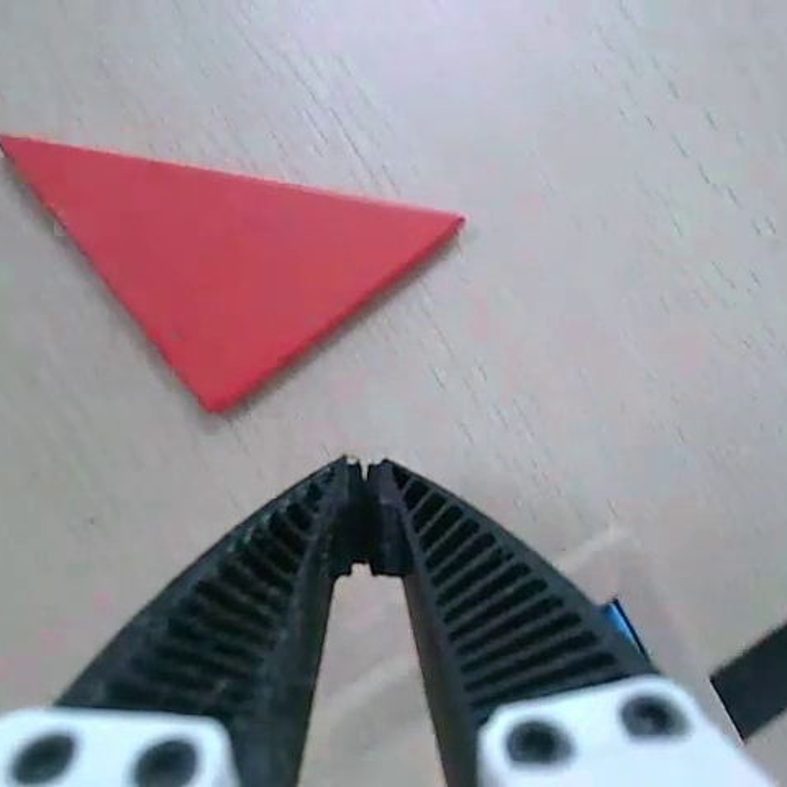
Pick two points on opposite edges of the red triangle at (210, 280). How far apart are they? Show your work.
Physical span: about 4.9 cm
Edge pixels: (191, 391), (230, 173)
Apparent span = sqrt((230 - 191)^2 + (391 - 173)^2) = 221 px
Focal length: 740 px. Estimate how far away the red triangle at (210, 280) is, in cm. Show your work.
Distance from the camera = focal length * physical span / apparent span = 740 * 4.9 / 221 = 16.4 cm
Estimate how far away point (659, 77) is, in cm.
17.7
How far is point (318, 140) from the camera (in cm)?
17.1
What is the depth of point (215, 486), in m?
0.163
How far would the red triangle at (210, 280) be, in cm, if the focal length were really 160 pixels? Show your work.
Distance from the camera = focal length * physical span / apparent span = 160 * 4.9 / 221 = 3.5 cm
